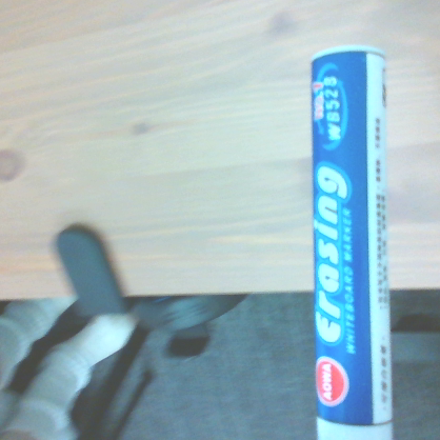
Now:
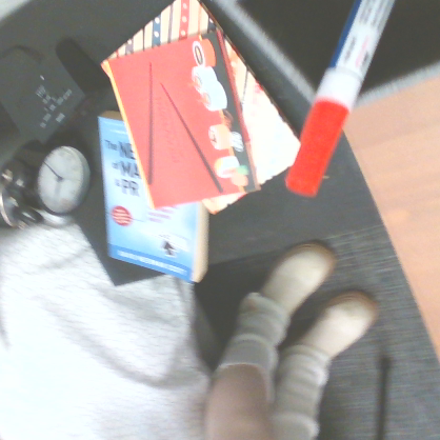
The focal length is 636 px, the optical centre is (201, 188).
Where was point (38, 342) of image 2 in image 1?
out of view
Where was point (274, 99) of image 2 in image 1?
out of view
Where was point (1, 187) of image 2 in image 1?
out of view
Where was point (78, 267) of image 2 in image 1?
out of view
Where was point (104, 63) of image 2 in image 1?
out of view
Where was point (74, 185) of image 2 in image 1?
out of view
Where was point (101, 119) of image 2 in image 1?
out of view
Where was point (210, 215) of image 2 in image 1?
out of view
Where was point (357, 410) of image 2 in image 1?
[115, 420]
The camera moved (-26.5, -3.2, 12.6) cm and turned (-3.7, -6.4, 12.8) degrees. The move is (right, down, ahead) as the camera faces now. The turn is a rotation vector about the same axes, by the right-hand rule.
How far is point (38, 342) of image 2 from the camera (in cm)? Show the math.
Match in image 1: out of view, so can't triangulate
Depth ≈ 100.9 cm
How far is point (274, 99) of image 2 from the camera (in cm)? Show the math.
Match in image 1: out of view, so can't triangulate
Depth ≈ 65.6 cm
